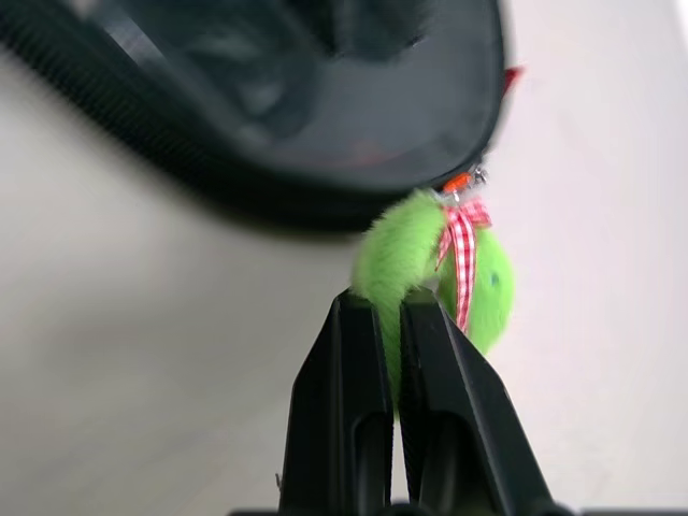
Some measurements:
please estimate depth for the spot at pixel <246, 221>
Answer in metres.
It's roughly 0.132 metres from the lens.

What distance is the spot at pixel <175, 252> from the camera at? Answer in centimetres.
Its depth is about 12.1 centimetres.

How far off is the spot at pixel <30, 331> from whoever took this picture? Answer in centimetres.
It's roughly 10.1 centimetres from the lens.

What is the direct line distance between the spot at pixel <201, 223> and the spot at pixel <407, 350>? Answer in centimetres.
approx 8.0 centimetres

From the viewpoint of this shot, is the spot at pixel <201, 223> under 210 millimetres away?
yes

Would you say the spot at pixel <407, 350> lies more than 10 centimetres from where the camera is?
no

